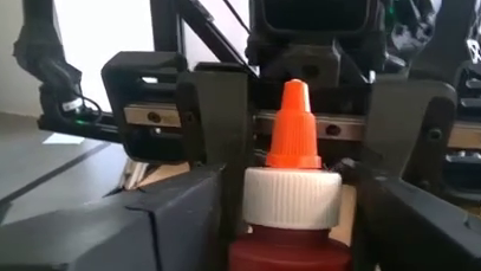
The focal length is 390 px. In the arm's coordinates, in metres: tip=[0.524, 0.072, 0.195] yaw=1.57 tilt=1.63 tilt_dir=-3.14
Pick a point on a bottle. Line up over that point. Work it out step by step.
Bottle: at (291, 234)
Spot straight below the gripper: (296, 182)
Error right in the image: about -0.003 m
Error up in the image: about -0.019 m
Image right, in the arm's axes = (cos(yaw), sin(yaw)) = (cos(1.57), sin(1.57)) = (0.001, 1.000)
Image up, in the arm's axes = (-sin(yaw), cos(yaw)) = (-1.000, 0.001)
Move = error right * image right + error up * image up = -0.003 * (0.001, 1.000) + (-0.019) * (-1.000, 0.001) = (0.019, -0.003) m
Target = tip + move = (0.524, 0.072) + (0.019, -0.003) = (0.543, 0.069) m
Distance to move = sqrt(0.019^2 + (-0.003)^2) = 0.019 m
Already lined up (within 0.02 m)? 0.019 < 0.02, so yes
